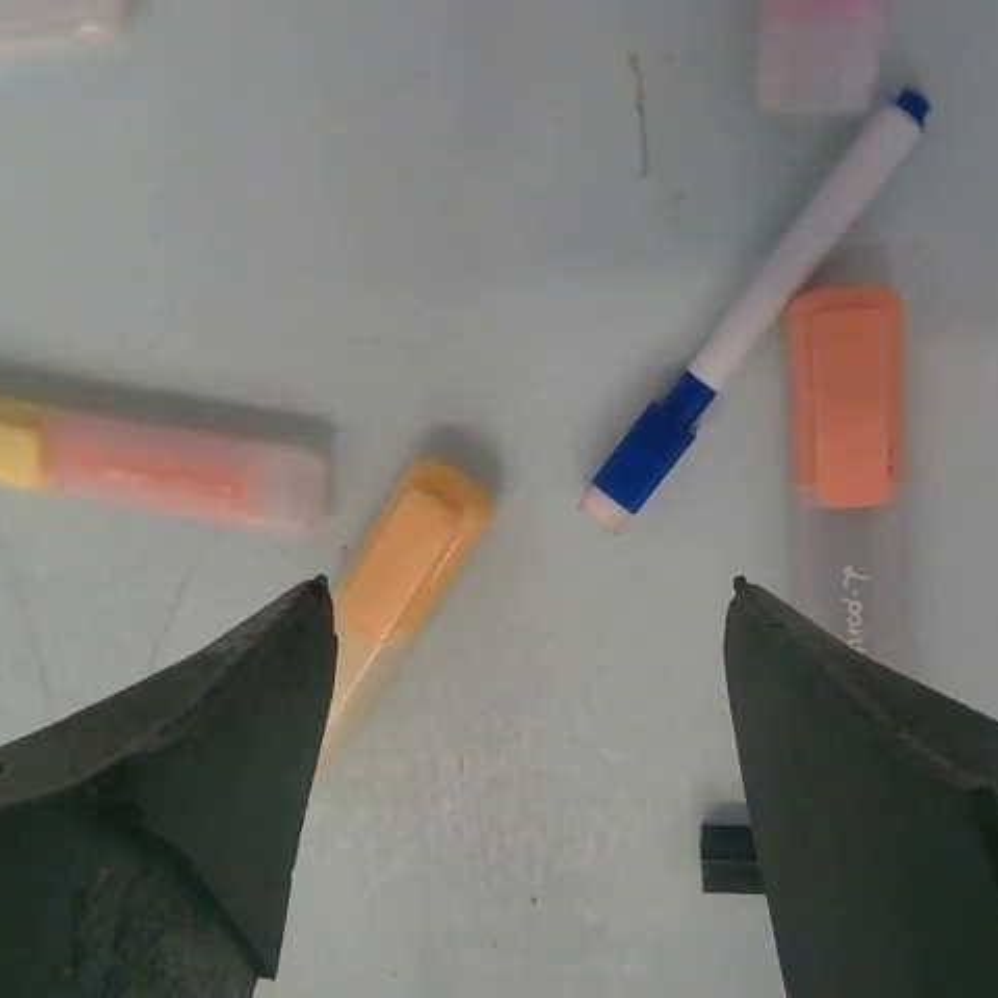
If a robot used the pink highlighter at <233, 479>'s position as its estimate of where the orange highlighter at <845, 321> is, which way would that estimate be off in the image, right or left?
left

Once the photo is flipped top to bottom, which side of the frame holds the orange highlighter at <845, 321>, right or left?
right

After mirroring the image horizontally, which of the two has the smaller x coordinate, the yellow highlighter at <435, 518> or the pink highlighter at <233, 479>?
the yellow highlighter

